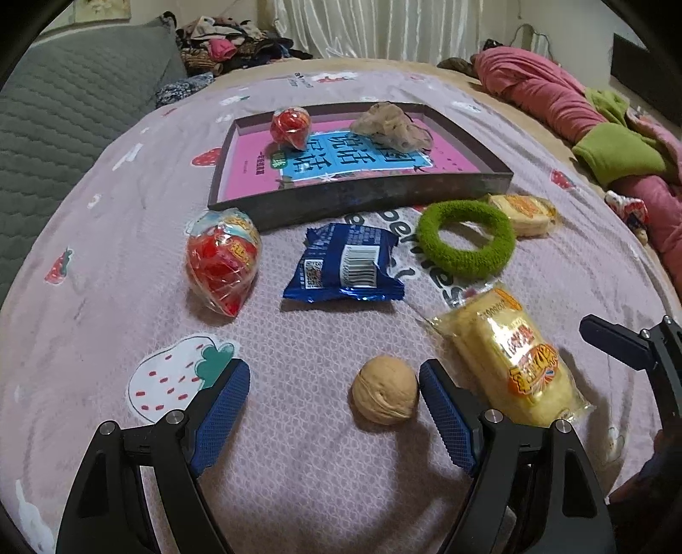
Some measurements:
Determine whether the surface at (123, 198) is positioned at a distance of less than 0.2 m from the camera. Reply YES or NO.
Answer: NO.
Which one is less deep in the scene, the surface at (123, 209) or the surface at (231, 254)?
Answer: The surface at (231, 254).
depth of the surface at (401, 353)
No need to be exact.
Answer: 0.14 m.
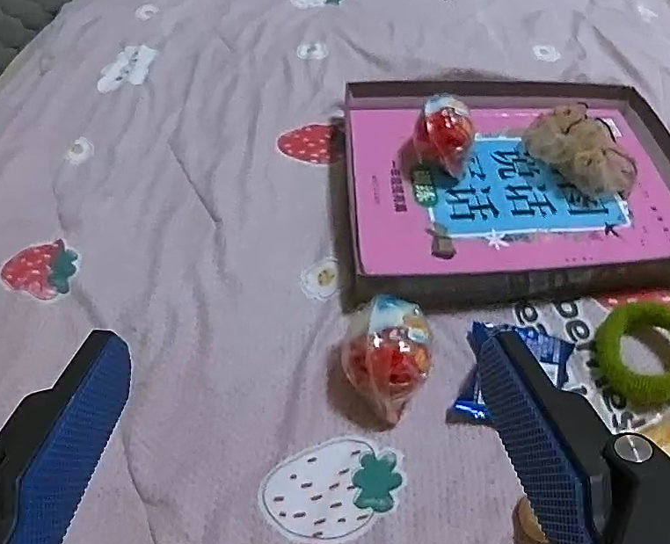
Determine whether the surface at (120, 359) is positioned at a distance of less than 0.3 m from the camera. Reply YES or NO.
Answer: YES.
Which one is less deep in the scene, the surface at (302, 50) or the surface at (295, 286)?
Answer: The surface at (295, 286).
depth of the surface at (592, 185)
No need to be exact.
Answer: 0.41 m.
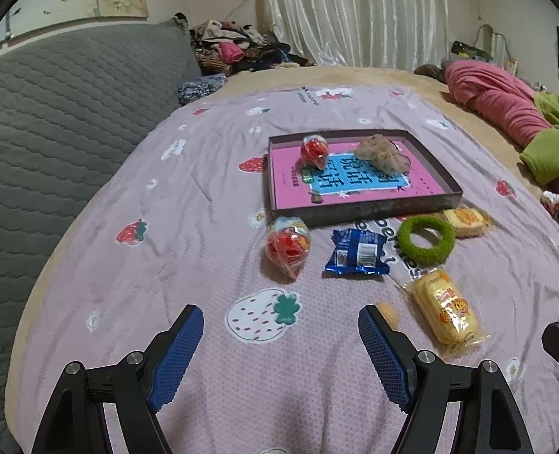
Determine whether the surface at (335, 141) is positioned at a distance of less than 0.2 m from the camera. Reply YES or NO.
Answer: NO.
Which one is less deep in the scene, the surface at (80, 295) or the surface at (443, 366)?
Answer: The surface at (443, 366).
depth of the surface at (462, 148)
No need to be exact.
Answer: 0.44 m.
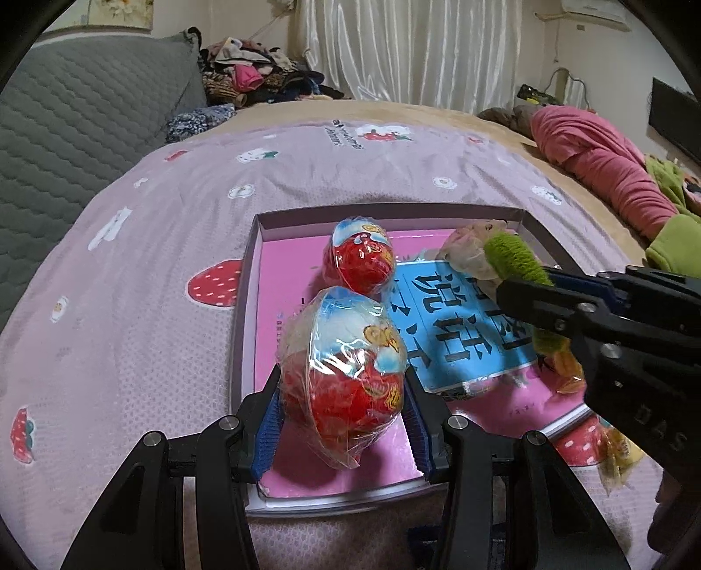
Determine whether the surface at (432, 367) is positioned at a distance of less than 0.13 m from the camera. Reply YES or NO.
Answer: NO.
Which one is less deep in the scene, the surface at (442, 502) or the surface at (454, 373)?
Answer: The surface at (442, 502).
depth of the surface at (559, 270)
No need to be exact.
Answer: 0.10 m.
